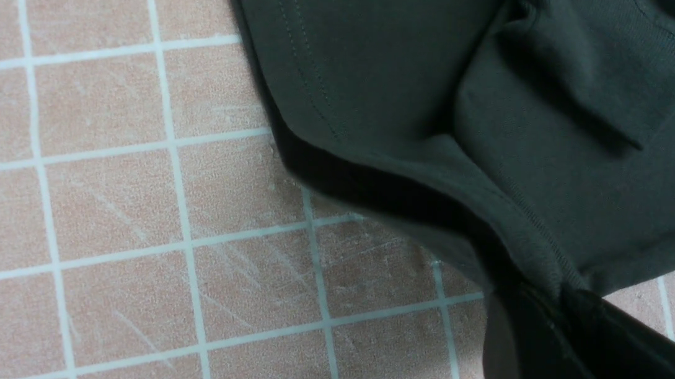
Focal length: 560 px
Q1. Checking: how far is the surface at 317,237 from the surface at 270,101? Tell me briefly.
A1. Roughly 2.3 in in a straight line.

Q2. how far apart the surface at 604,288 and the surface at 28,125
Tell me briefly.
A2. Somewhere around 9.3 in.

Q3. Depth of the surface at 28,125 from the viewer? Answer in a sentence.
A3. The camera is 8.3 in from the surface at 28,125.

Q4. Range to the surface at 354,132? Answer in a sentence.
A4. I'd say 8.8 in.

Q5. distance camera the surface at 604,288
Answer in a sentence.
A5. The camera is 9.0 in from the surface at 604,288.

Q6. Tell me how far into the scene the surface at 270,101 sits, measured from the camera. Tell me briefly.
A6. Around 8.8 in.

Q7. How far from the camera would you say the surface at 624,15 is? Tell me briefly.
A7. 8.8 in, roughly.

